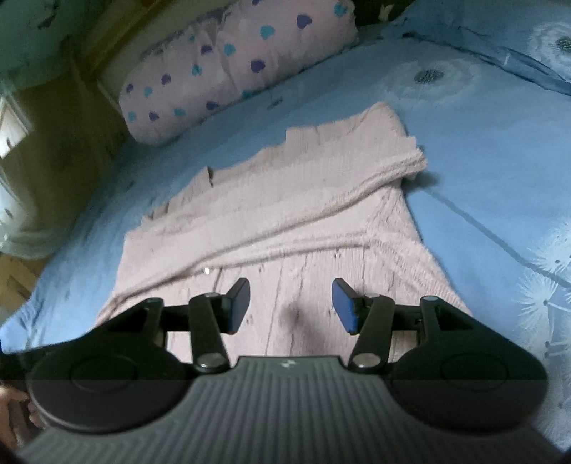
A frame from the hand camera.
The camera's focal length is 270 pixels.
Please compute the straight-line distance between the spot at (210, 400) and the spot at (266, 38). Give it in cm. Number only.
76.6
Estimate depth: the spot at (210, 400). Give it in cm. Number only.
4.3
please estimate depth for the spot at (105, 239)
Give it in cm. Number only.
59.7
